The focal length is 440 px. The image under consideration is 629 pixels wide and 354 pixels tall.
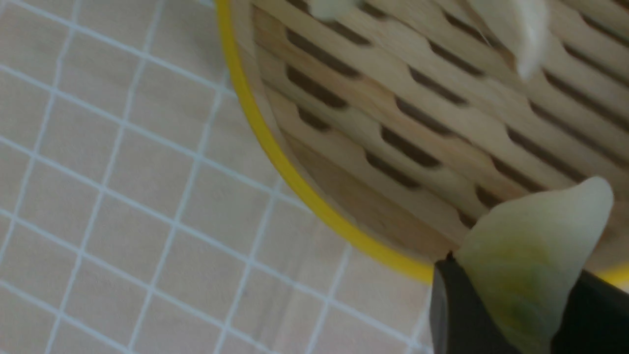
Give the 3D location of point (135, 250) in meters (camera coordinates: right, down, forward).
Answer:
(-0.112, 0.039, 0.268)

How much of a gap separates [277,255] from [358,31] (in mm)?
129

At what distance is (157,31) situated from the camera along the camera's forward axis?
0.248 meters

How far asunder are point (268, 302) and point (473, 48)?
6.87 inches

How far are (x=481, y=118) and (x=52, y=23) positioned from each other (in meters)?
0.247

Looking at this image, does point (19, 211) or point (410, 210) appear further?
point (19, 211)

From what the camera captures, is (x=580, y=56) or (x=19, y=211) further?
(x=19, y=211)

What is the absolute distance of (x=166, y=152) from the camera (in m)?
0.253

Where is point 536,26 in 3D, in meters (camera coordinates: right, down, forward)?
(0.097, -0.072, 0.204)

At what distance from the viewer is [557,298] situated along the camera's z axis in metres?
0.094

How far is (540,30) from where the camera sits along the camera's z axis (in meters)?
0.204

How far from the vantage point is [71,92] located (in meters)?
0.262

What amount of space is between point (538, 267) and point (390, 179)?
12.6 cm

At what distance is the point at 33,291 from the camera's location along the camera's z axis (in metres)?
0.283

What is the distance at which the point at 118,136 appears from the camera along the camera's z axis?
0.847ft

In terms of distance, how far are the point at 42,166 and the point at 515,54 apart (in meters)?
0.270

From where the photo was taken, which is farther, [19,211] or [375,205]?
[19,211]

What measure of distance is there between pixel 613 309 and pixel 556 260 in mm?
15

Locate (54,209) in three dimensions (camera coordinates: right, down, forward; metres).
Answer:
(-0.163, 0.015, 0.271)

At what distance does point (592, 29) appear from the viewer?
0.665 ft

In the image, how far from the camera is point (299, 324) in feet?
0.841
